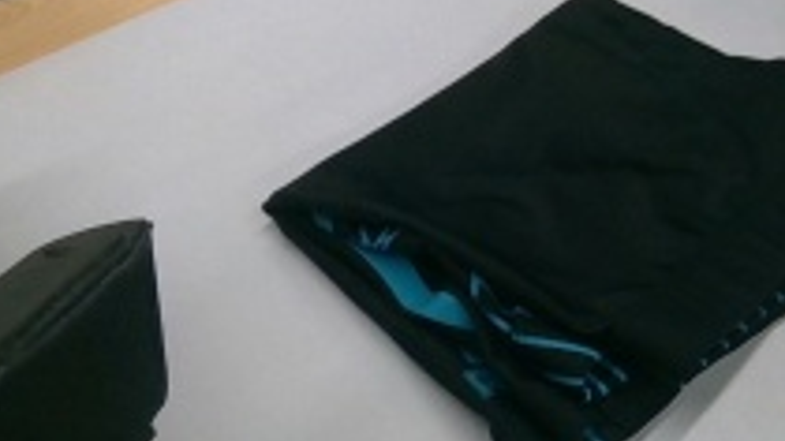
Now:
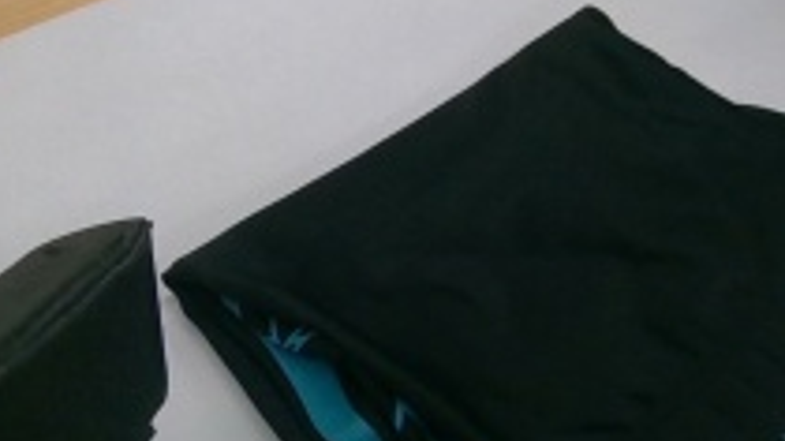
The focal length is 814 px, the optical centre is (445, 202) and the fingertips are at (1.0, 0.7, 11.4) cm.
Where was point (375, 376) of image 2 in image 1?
[454, 256]
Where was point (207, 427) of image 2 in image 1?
[310, 318]
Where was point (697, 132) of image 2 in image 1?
[690, 76]
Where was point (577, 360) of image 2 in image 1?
[610, 242]
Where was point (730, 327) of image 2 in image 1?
[729, 214]
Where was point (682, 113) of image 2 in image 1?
[677, 63]
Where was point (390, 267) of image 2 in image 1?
[452, 184]
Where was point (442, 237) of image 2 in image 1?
[491, 162]
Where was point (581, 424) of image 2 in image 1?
[618, 284]
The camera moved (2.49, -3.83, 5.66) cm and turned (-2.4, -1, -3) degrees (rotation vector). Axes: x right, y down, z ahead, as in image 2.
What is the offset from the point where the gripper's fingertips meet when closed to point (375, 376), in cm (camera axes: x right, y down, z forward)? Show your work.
In image 1: (454, 256)
Lens distortion: small
Corrected for the turn = (454, 256) rotated by (2.4, 1, 3) degrees = (466, 223)
Disparity in y = 223 - 376 = -153 px
Pixels from centre = 223 - 202 = 21 px
Depth = (focal length × move down - pixels from centre × move ahead) / disparity = (814 × (-3.83) - 21 × 5.66) / (-153) = (-3117.62 - 118.86) / (-153) = -3236.48 / (-153) = 21.2 cm
Right of the camera = (x - centre x) × depth / focal length = (375 - 445) × 21.2 / 814 = -1.8 cm
Down from the camera = (y - centre y) × depth / focal length = (376 - 202) × 21.2 / 814 = 4.5 cm
Offset = (right, down, depth) - fingertips = (-1.8, 4.5, 21.2) - (1.0, 0.7, 11.4) = (-2.8, 3.8, 9.8) cm
Would closing now pinch that exact spot? no
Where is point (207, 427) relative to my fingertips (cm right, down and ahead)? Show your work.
In image 1: (310, 318)
Lens distortion: small
Corrected for the turn = (310, 318) rotated by (2.4, 1, 3) degrees = (320, 276)
Disparity in y = 276 - 427 = -151 px
Pixels from centre = 276 - 202 = 74 px
Depth = (focal length × move down - pixels from centre × move ahead) / disparity = (814 × (-3.83) - 74 × 5.66) / (-151) = (-3117.62 - 418.84) / (-151) = -3536.46 / (-151) = 23.4 cm
Right of the camera = (x - centre x) × depth / focal length = (207 - 445) × 23.4 / 814 = -6.8 cm
Down from the camera = (y - centre y) × depth / focal length = (427 - 202) × 23.4 / 814 = 6.5 cm
Offset = (right, down, depth) - fingertips = (-6.8, 6.5, 23.4) - (1.0, 0.7, 11.4) = (-7.8, 5.8, 12.0) cm
Would closing now pinch that exact spot? no
